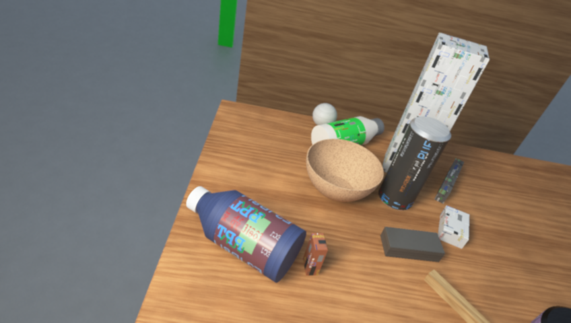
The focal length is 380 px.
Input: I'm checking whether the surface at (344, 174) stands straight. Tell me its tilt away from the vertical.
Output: 47 deg
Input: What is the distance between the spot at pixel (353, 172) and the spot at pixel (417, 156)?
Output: 116 mm
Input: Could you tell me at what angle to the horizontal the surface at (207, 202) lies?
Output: 46 deg
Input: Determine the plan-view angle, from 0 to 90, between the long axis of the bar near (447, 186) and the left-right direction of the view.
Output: 57 deg
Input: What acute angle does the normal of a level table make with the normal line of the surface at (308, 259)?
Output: 89 deg
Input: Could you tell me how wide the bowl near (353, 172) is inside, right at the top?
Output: 107 mm
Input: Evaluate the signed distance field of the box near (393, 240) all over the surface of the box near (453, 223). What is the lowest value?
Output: 13 mm
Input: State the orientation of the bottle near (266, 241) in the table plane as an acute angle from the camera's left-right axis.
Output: 31 deg
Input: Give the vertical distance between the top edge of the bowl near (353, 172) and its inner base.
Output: 49 mm
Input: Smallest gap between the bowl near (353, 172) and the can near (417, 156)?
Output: 9 mm
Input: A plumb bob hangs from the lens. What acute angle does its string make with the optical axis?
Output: 51 deg
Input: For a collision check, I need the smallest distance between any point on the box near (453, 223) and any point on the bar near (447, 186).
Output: 28 mm
